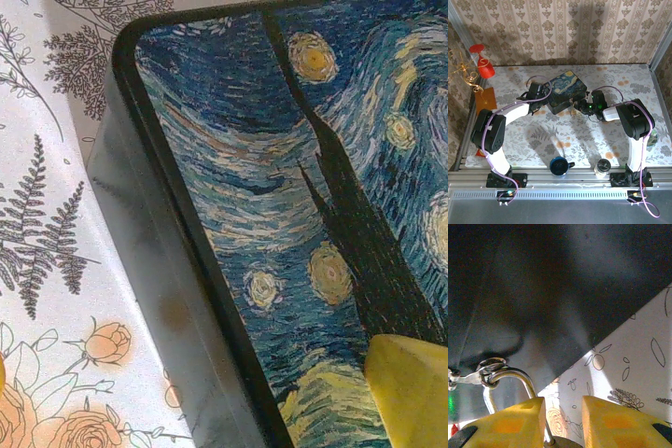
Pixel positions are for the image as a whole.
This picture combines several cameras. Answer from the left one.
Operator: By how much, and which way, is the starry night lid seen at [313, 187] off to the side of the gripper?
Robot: right by 3.6 cm
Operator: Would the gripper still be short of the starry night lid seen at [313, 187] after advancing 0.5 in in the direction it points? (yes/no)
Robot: yes
